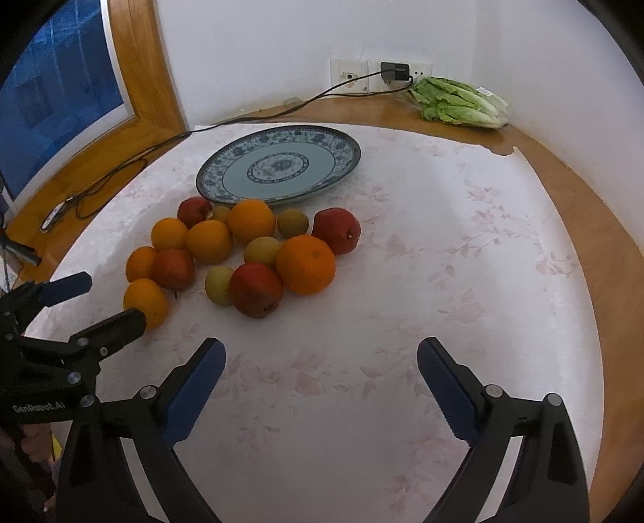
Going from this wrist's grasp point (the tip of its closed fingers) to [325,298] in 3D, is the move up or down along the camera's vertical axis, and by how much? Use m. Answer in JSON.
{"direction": "up", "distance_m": 0.020}

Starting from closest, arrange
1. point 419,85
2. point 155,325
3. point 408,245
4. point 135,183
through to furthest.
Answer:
point 155,325 → point 408,245 → point 135,183 → point 419,85

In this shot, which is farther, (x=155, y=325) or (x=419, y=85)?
(x=419, y=85)

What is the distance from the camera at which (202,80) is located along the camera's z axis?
348mm

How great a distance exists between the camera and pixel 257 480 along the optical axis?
0.09 meters

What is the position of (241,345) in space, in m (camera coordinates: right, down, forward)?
(-0.047, 0.044, 0.137)

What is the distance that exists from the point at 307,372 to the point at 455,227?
0.16m

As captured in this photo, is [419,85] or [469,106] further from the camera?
[419,85]

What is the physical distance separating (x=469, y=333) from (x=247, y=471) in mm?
147

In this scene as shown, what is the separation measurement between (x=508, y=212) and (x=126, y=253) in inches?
14.97

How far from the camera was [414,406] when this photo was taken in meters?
0.11

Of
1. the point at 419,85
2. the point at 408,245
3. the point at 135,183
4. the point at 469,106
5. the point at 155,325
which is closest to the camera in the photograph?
the point at 155,325

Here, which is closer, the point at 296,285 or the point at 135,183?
the point at 296,285

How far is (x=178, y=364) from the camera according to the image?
0.424 feet

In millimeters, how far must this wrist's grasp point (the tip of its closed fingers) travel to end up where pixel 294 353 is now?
19

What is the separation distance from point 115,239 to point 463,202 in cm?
37.1

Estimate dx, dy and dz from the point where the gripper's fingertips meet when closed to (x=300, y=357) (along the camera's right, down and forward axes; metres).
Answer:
(-0.013, 0.011, 0.002)

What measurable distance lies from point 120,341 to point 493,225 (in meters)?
0.28

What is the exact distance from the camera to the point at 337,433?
105mm

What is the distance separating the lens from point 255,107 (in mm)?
436

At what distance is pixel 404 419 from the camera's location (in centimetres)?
10.6

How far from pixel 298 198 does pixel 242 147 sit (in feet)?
0.52

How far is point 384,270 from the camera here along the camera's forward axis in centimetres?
16.2

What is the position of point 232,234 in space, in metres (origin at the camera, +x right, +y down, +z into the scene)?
(-0.065, -0.027, 0.170)

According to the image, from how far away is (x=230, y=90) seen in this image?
1.274 feet

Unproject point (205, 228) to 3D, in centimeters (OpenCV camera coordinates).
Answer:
(-8.2, -3.0, 16.1)

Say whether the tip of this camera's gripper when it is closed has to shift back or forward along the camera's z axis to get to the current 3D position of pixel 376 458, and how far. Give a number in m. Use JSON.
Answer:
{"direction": "back", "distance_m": 0.035}
